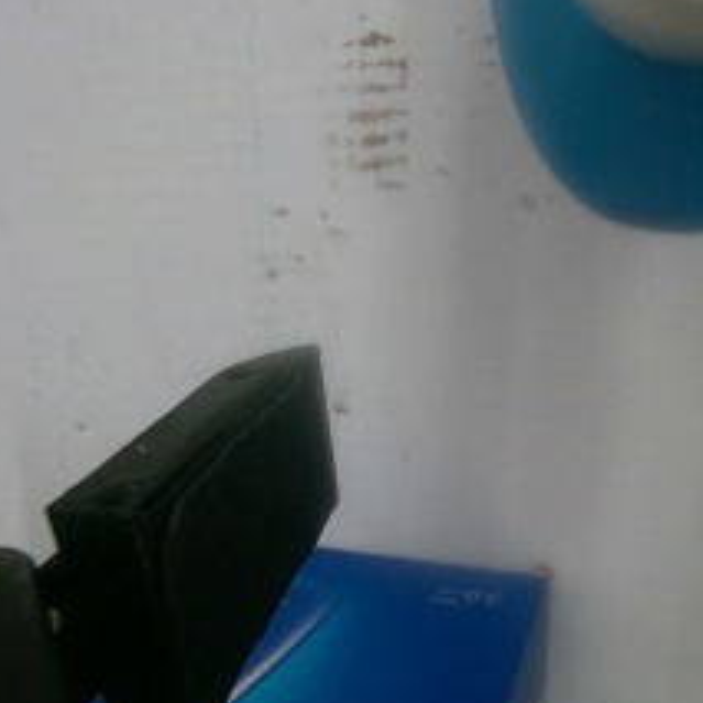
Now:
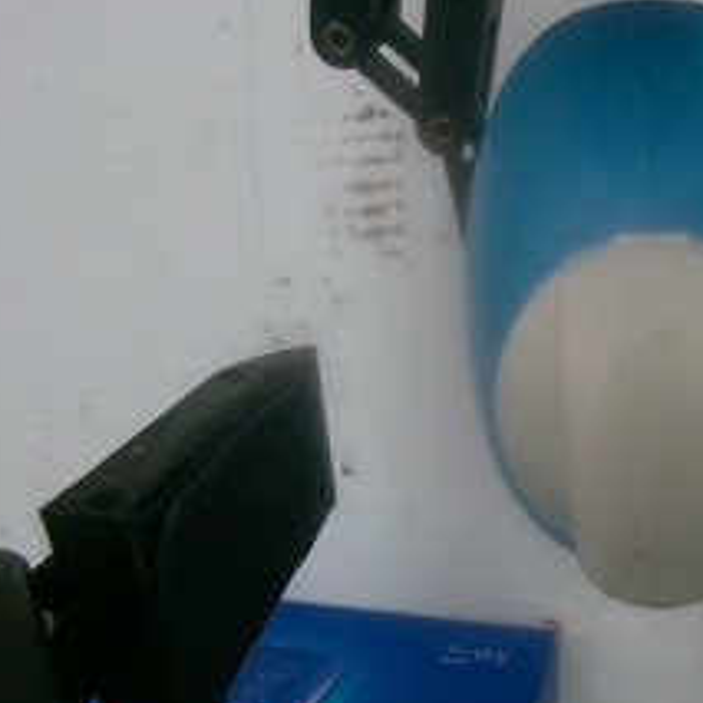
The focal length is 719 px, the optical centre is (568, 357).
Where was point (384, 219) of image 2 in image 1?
[385, 149]
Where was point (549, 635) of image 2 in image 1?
[541, 581]
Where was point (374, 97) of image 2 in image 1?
[379, 21]
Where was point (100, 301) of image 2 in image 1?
[91, 229]
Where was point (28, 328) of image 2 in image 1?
[15, 255]
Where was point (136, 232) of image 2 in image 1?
[130, 158]
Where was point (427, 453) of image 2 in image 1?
[422, 392]
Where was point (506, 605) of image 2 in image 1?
[498, 550]
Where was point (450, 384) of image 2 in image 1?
[448, 321]
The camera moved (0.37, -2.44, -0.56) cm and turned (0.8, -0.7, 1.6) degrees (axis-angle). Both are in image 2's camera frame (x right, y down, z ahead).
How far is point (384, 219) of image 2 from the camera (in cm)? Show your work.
Match in image 1: (385, 149)
Lens distortion: small
Corrected for the turn = (385, 149) rotated by (-0.8, 0.7, -1.6) degrees = (389, 165)
Disparity in y = 165 − 219 = -54 px
Pixels from centre = 165 − 357 = -192 px
Depth = (focal length × move down − pixels from centre × move ahead) ÷ disparity = (719 × (-2.44) − (-192) × (-0.56)) ÷ (-54) = (-1754.36 − 107.52) ÷ (-54) = -1861.88 ÷ (-54) = 34.5 cm
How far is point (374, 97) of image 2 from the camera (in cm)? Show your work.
Match in image 1: (379, 21)
Lens distortion: small
Corrected for the turn = (379, 21) rotated by (-0.8, 0.7, -1.6) degrees = (380, 39)
Disparity in y = 39 − 97 = -58 px
Pixels from centre = 39 − 357 = -318 px
Depth = (focal length × move down − pixels from centre × move ahead) ÷ disparity = (719 × (-2.44) − (-318) × (-0.56)) ÷ (-58) = (-1754.36 − 178.08) ÷ (-58) = -1932.44 ÷ (-58) = 33.3 cm
